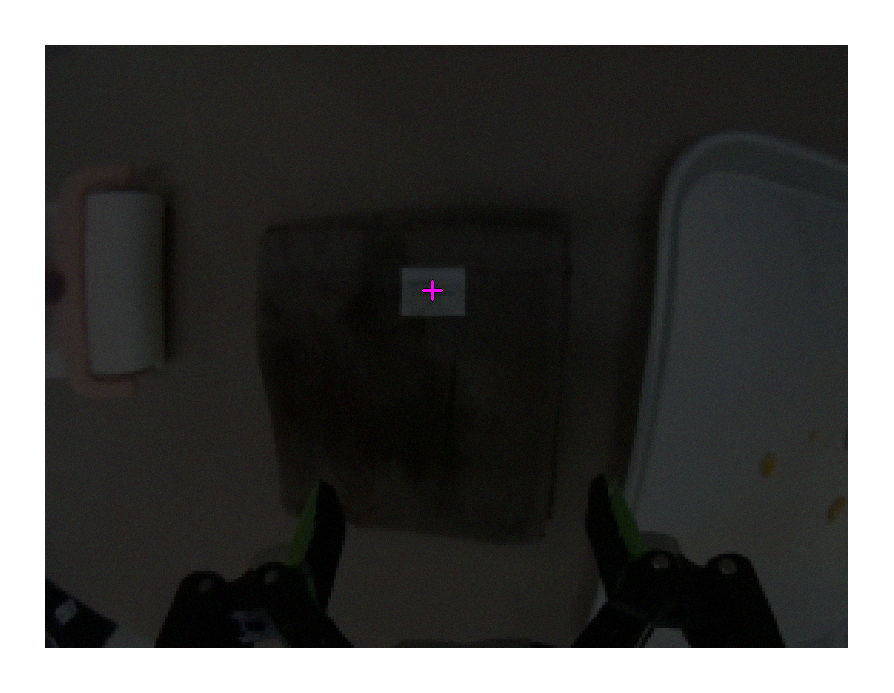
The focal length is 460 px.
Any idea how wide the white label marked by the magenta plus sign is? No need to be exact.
31mm
